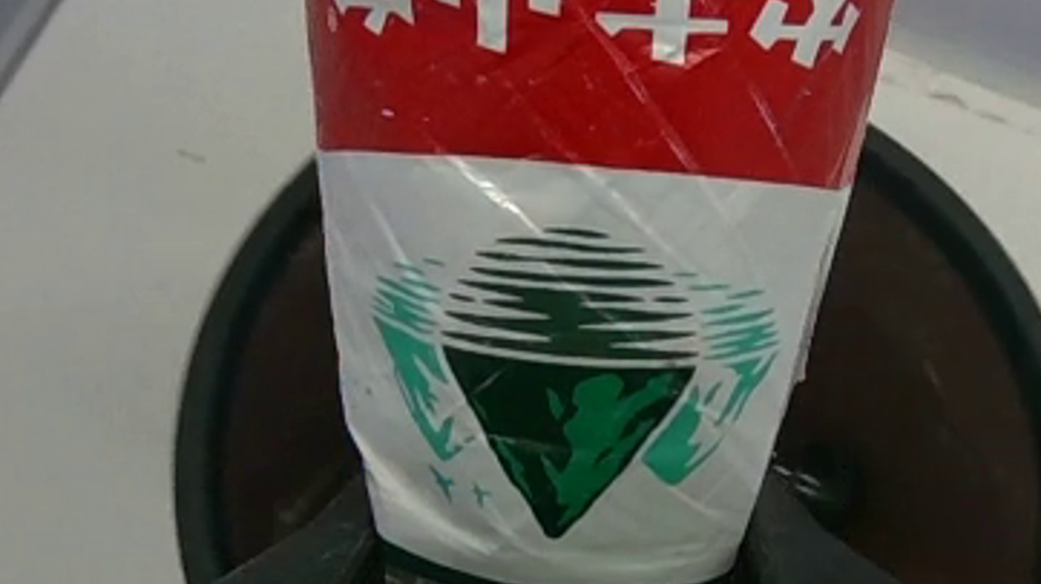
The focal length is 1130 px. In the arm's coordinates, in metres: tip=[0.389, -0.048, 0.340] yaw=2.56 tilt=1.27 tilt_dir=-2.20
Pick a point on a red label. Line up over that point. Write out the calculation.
Red label: at (590, 67)
Spot straight below the gripper: (568, 519)
Error right in the picture ≈ -0.007 m
Error up in the picture ≈ 0.014 m
Picture right, in the arm's axes = (cos(yaw), sin(yaw)) = (cos(2.56), sin(2.56)) = (-0.836, 0.549)
Picture up, in the arm's axes = (-sin(yaw), cos(yaw)) = (-0.549, -0.836)
Move = error right × picture right + error up × picture up = -0.007 × (-0.836, 0.549) + 0.014 × (-0.549, -0.836) = (-0.002, -0.016) m
Target = tip + move = (0.389, -0.048) + (-0.002, -0.016) = (0.387, -0.064) m
Distance to move = √((-0.002)² + (-0.016)²) = 0.016 m
Lined up before moving (within 0.02 m)? 0.016 < 0.02, so yes
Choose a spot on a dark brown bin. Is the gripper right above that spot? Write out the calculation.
Dark brown bin: at (959, 470)
Spot straight below the gripper: (568, 519)
Error right in the picture ≈ 0.109 m
Error up in the picture ≈ 0.045 m
Picture right, in the arm's axes = (cos(yaw), sin(yaw)) = (cos(2.56), sin(2.56)) = (-0.836, 0.549)
Picture up, in the arm's axes = (-sin(yaw), cos(yaw)) = (-0.549, -0.836)
Move = error right × picture right + error up × picture up = 0.109 × (-0.836, 0.549) + 0.045 × (-0.549, -0.836) = (-0.116, 0.022) m
Target = tip + move = (0.389, -0.048) + (-0.116, 0.022) = (0.273, -0.026) m
Distance to move = √((-0.116)² + 0.022²) = 0.118 m
Lined up (within 0.02 m)? 0.118 ≥ 0.02, so no
